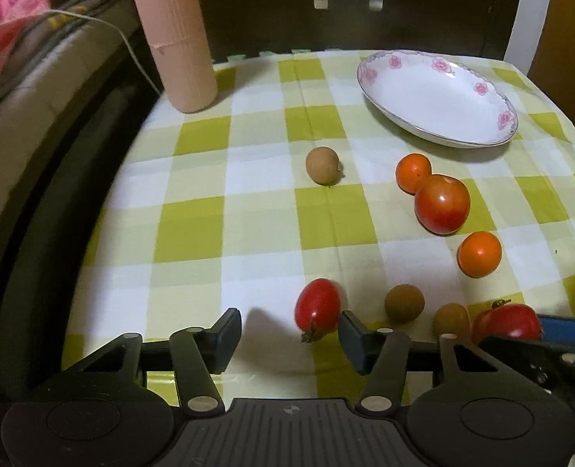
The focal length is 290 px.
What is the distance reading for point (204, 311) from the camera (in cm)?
18.3

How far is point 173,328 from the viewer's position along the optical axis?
0.580 feet

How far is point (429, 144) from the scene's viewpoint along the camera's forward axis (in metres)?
0.256

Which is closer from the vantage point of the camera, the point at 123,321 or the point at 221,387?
the point at 221,387

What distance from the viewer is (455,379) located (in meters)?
0.062

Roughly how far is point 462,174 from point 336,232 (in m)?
0.139

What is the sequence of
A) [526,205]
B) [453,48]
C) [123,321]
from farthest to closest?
[453,48] → [526,205] → [123,321]

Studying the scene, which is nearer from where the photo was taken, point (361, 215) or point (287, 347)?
point (287, 347)

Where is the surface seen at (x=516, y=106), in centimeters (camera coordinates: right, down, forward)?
(31.1, -18.1, 28.3)

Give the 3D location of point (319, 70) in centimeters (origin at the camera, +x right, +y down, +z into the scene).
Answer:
(4.0, -20.8, 33.2)

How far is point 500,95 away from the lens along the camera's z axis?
9.82 inches

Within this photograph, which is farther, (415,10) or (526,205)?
(415,10)

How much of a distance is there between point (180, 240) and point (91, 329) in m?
0.099

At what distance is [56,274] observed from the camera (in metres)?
0.182

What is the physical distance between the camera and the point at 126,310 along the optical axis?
18.4 centimetres

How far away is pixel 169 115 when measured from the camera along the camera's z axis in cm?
30.3

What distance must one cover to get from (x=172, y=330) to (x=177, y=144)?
18.5 centimetres

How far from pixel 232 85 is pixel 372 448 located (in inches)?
14.59

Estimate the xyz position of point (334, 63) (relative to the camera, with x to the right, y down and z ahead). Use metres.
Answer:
(0.061, -0.224, 0.338)

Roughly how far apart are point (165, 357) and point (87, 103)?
0.952ft

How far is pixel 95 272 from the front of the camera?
0.655 ft

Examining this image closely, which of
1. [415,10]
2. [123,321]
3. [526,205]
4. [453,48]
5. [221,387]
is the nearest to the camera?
[221,387]

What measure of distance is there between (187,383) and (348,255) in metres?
0.152
